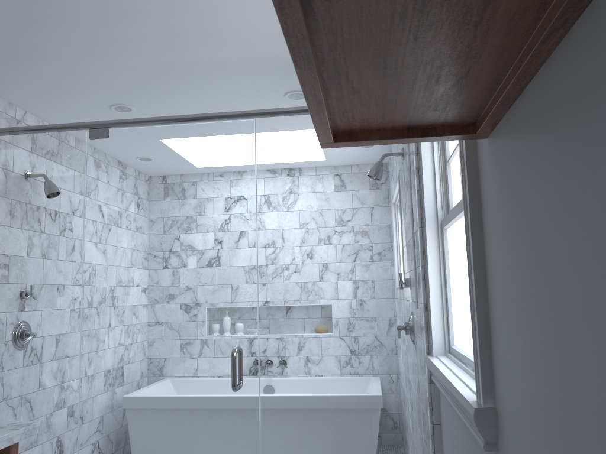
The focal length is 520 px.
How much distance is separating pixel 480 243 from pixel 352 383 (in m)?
5.14

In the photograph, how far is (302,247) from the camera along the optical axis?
272 inches

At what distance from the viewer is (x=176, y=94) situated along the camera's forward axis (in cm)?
301

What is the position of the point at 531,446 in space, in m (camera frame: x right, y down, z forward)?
(0.39, 0.38, 0.90)

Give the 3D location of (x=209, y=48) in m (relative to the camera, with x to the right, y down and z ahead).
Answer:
(-0.44, -0.84, 2.47)

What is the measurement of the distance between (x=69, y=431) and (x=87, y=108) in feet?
10.8

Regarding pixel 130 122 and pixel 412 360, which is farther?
pixel 412 360

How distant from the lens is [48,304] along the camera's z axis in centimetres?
540

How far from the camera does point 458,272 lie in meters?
3.33

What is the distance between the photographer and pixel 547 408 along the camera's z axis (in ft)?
2.66

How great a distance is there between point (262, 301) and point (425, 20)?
19.5 ft

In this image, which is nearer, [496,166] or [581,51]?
[581,51]

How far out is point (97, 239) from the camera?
6.25m

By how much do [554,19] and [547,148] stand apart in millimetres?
193

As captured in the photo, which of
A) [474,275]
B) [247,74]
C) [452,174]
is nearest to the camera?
[474,275]

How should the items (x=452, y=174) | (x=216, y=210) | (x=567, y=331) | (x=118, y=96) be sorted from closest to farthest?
(x=567, y=331) → (x=118, y=96) → (x=452, y=174) → (x=216, y=210)

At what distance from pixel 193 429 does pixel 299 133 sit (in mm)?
4372

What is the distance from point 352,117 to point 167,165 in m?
6.60

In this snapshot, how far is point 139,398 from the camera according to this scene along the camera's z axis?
17.2ft

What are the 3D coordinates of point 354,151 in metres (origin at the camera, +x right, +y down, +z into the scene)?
(0.72, -1.07, 7.40)

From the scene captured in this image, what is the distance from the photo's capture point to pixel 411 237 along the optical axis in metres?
5.60

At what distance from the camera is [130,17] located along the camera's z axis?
7.13 ft
